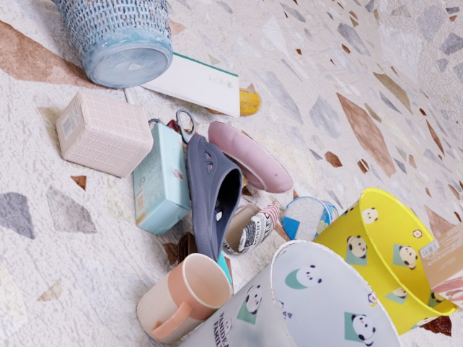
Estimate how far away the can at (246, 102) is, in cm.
141.4
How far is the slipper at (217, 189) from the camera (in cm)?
102.4
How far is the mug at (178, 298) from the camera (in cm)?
87.4
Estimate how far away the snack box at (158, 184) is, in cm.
104.2
